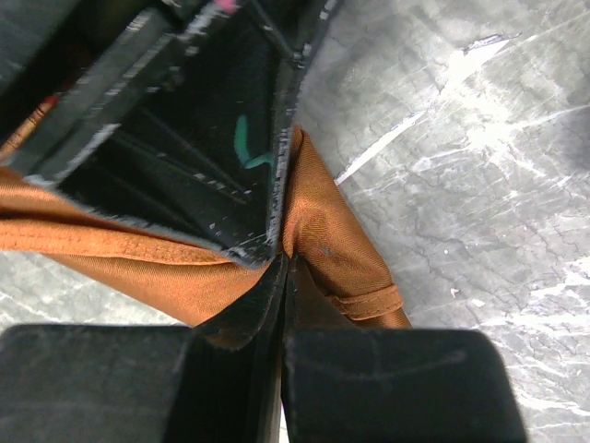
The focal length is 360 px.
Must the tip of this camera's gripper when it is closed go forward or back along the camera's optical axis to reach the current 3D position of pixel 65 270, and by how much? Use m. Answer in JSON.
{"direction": "forward", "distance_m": 0.025}

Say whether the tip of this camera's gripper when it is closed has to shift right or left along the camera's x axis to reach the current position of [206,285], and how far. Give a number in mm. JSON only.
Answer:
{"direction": "left", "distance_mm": 36}

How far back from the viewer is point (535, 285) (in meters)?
0.149

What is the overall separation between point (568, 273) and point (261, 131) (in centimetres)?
13.8

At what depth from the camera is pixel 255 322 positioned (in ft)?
0.264

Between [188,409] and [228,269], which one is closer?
[188,409]

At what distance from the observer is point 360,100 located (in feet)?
0.449

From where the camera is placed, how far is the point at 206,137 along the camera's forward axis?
91 mm

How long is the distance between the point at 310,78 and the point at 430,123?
0.048 m

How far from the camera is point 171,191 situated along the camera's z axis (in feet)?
0.322

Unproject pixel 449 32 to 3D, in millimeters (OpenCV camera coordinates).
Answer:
(52, -66, 127)

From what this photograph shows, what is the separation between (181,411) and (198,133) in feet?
0.234

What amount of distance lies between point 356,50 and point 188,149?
0.253 feet

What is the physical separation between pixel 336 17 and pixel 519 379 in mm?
172

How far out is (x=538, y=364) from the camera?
0.159 m

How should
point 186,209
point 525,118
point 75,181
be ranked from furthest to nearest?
point 525,118, point 186,209, point 75,181

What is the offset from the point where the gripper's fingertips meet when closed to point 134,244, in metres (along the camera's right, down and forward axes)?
(-0.066, -0.008, 0.003)

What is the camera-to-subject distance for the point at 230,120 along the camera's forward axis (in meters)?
0.090

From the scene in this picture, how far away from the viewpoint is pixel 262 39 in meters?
0.076

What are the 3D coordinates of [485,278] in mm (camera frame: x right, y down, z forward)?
(77, 25, 151)

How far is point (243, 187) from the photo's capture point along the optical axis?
0.105 metres

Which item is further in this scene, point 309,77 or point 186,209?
point 309,77

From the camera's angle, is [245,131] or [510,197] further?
[510,197]

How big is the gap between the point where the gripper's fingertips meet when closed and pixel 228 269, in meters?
0.027

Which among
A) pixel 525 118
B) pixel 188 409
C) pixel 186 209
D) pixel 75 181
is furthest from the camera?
pixel 525 118

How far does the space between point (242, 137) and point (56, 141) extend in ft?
0.134

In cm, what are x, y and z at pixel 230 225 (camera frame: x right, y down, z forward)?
(-2.2, 0.2, 11.3)
